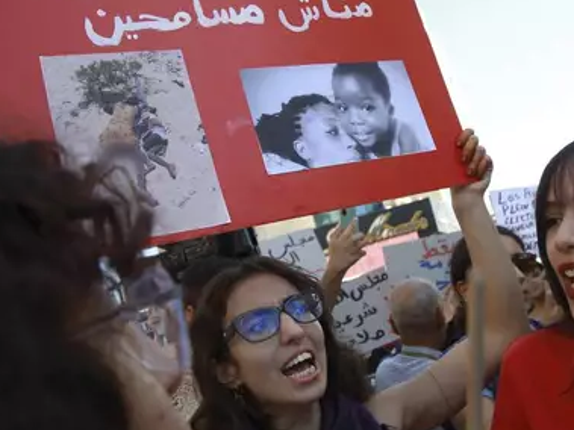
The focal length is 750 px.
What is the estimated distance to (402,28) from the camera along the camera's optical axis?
7.17ft

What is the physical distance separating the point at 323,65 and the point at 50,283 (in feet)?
4.52

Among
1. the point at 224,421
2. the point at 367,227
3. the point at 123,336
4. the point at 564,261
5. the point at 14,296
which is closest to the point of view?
the point at 14,296

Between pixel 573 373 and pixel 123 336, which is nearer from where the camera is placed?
pixel 123 336

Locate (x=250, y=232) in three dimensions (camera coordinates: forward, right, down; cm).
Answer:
(317, -15, 7)

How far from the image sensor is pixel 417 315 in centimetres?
343

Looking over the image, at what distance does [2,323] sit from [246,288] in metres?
1.44

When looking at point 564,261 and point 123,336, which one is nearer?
point 123,336

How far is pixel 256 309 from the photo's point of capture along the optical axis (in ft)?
6.86

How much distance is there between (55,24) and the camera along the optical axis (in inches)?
70.5

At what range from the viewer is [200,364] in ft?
6.98

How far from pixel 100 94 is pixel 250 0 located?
507mm

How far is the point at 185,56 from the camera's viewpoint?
1.89 m

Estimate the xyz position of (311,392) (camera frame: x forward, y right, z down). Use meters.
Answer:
(2.02, 0.07, 0.48)

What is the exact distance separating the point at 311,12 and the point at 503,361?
1061mm

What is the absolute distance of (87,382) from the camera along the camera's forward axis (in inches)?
30.6

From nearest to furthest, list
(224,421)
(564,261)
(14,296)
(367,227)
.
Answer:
1. (14,296)
2. (564,261)
3. (224,421)
4. (367,227)

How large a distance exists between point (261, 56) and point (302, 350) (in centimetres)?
80

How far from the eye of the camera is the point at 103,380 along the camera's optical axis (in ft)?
2.60

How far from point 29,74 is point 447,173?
1084 millimetres

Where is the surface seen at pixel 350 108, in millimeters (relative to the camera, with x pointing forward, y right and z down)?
(2005, 170, -284)

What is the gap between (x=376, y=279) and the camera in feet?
17.7

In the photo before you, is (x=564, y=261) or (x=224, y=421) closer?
(x=564, y=261)
